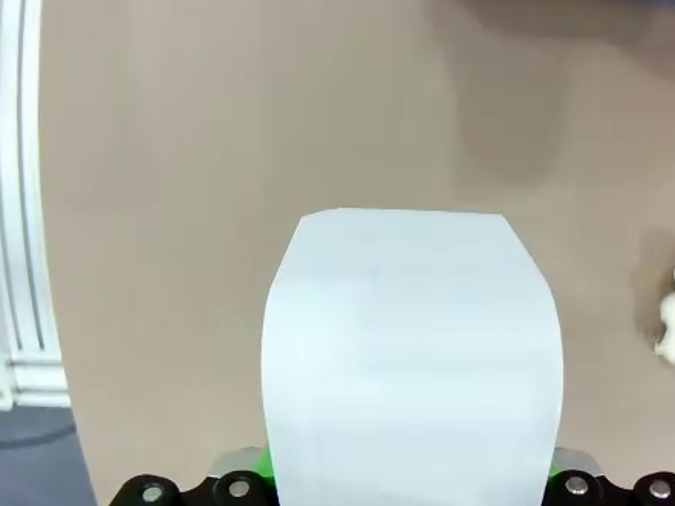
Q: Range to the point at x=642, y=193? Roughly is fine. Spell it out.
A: three hundred forty-six millimetres
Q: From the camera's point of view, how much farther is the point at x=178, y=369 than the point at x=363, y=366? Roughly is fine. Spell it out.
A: two hundred eighty-three millimetres
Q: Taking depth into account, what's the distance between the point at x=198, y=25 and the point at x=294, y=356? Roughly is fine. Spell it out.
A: three hundred seven millimetres
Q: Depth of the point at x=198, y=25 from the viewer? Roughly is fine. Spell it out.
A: three hundred twenty-eight millimetres
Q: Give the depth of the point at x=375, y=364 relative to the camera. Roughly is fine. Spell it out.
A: eighty millimetres
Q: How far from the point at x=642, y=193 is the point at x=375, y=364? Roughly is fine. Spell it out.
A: three hundred forty-one millimetres
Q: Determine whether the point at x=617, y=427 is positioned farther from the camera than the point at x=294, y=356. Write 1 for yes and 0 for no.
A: 1
